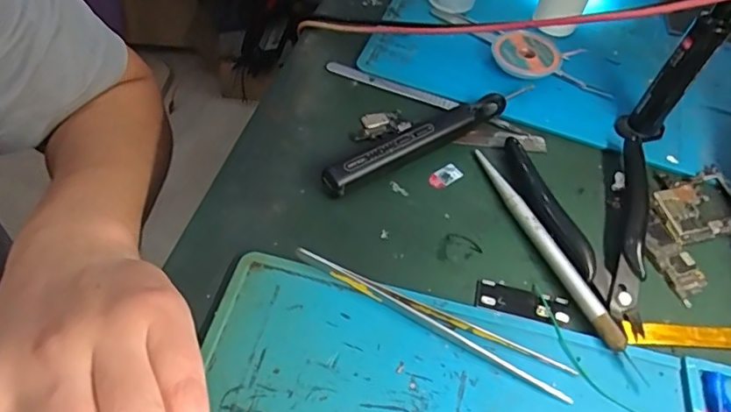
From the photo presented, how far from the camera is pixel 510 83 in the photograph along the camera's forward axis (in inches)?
13.45

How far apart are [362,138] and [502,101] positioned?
0.087m

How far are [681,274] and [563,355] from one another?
8.6 centimetres

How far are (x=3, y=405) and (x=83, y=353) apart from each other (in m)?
0.025

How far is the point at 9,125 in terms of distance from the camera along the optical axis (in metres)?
0.329

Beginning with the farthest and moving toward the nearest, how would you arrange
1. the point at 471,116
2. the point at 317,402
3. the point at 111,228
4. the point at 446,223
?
1. the point at 471,116
2. the point at 446,223
3. the point at 111,228
4. the point at 317,402

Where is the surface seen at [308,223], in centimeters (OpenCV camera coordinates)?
(-2.9, 0.9, 27.0)

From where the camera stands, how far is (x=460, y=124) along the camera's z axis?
12.22 inches

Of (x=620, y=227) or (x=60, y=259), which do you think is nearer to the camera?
(x=60, y=259)

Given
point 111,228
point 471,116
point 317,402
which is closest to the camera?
point 317,402

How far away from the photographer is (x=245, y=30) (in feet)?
4.445

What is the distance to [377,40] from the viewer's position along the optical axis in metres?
0.360

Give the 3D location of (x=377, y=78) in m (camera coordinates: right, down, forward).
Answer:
(0.007, -0.081, 0.341)

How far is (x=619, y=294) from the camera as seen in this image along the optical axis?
25.9 centimetres

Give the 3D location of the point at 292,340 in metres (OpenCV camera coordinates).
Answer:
(-0.032, 0.058, 0.234)

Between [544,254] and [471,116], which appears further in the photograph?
[471,116]

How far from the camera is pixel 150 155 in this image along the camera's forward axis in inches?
13.48

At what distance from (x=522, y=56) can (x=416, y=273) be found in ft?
0.576

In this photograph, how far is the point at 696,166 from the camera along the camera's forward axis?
1.047 ft

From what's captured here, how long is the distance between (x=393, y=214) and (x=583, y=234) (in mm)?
99

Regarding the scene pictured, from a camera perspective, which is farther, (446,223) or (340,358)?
(446,223)

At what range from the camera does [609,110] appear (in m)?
0.345

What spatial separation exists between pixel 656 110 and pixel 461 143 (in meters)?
0.114
